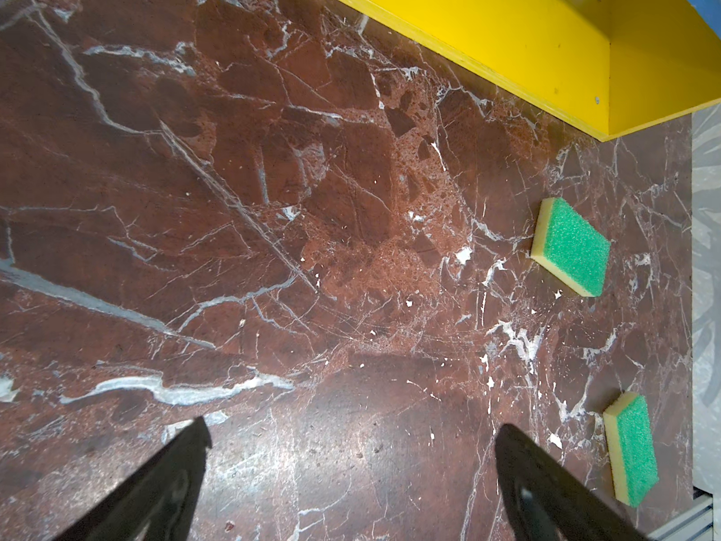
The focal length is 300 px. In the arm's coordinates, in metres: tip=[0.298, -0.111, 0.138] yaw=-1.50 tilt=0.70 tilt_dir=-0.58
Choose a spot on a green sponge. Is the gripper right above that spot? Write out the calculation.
Green sponge: at (569, 249)
Spot straight below the gripper: (264, 360)
Offset right in the picture ≈ 0.329 m
Offset up in the picture ≈ 0.088 m
Picture right, in the arm's axes = (cos(yaw), sin(yaw)) = (cos(-1.50), sin(-1.50)) = (0.071, -0.997)
Picture up, in the arm's axes = (-sin(yaw), cos(yaw)) = (0.997, 0.071)
Move = offset right * picture right + offset up * picture up = 0.329 * (0.071, -0.997) + 0.088 * (0.997, 0.071) = (0.111, -0.322) m
Goal = tip + move = (0.298, -0.111) + (0.111, -0.322) = (0.409, -0.433) m
Length of the move = sqrt(0.111^2 + (-0.322)^2) = 0.341 m
Lined up (within 0.02 m)? 0.341 >= 0.02, so no
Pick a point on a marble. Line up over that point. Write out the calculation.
Marble: at (233, 198)
Spot straight below the gripper: (264, 360)
Offset right in the picture ≈ -0.023 m
Offset up in the picture ≈ 0.103 m
Picture right, in the arm's axes = (cos(yaw), sin(yaw)) = (cos(-1.50), sin(-1.50)) = (0.071, -0.997)
Picture up, in the arm's axes = (-sin(yaw), cos(yaw)) = (0.997, 0.071)
Move = offset right * picture right + offset up * picture up = -0.023 * (0.071, -0.997) + 0.103 * (0.997, 0.071) = (0.101, 0.030) m
Goal = tip + move = (0.298, -0.111) + (0.101, 0.030) = (0.399, -0.081) m
Length of the move = sqrt(0.101^2 + 0.030^2) = 0.105 m
Already lined up (within 0.02 m)? 0.105 >= 0.02, so no
